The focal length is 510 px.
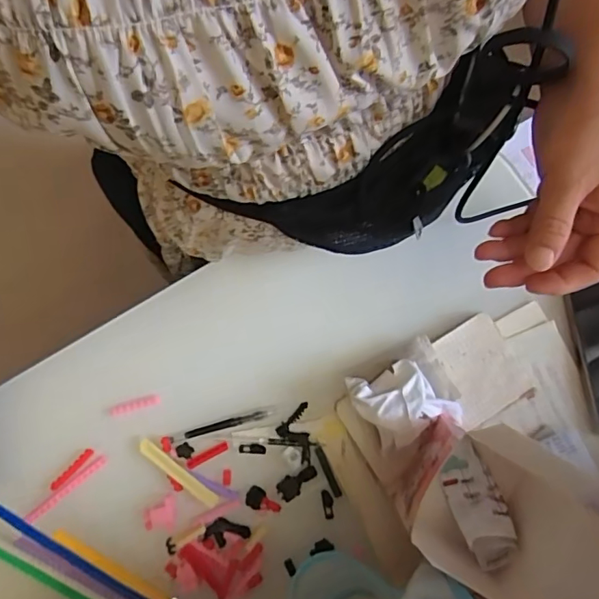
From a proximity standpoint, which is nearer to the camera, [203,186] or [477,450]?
[203,186]

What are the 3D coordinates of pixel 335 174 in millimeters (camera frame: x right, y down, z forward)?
(24, -85, 350)

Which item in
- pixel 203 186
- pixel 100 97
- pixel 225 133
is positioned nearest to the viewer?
pixel 100 97

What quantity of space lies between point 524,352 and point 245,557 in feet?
1.09

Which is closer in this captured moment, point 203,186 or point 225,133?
point 225,133

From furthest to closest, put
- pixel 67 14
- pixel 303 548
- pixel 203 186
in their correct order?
1. pixel 303 548
2. pixel 203 186
3. pixel 67 14

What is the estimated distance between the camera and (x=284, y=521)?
0.48 m

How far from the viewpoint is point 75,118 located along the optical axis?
8.75 inches

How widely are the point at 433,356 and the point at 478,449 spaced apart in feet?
0.30

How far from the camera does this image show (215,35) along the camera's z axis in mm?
205

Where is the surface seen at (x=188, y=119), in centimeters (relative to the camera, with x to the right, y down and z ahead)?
(-4.9, -7.9, 22.5)

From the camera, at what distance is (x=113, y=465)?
0.49m

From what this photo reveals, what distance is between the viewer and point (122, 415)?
49.9 cm

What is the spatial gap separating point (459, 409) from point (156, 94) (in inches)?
15.18

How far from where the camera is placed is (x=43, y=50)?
19.7 cm

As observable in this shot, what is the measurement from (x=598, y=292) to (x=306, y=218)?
0.37 metres

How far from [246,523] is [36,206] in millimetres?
466

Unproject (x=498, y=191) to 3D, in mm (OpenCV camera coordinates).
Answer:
(223, -121, 575)

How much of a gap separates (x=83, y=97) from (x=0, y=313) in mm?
523

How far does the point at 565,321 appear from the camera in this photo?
512 mm

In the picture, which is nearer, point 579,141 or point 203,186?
point 579,141

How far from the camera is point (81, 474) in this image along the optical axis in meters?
0.49

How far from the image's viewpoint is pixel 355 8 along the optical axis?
214 mm
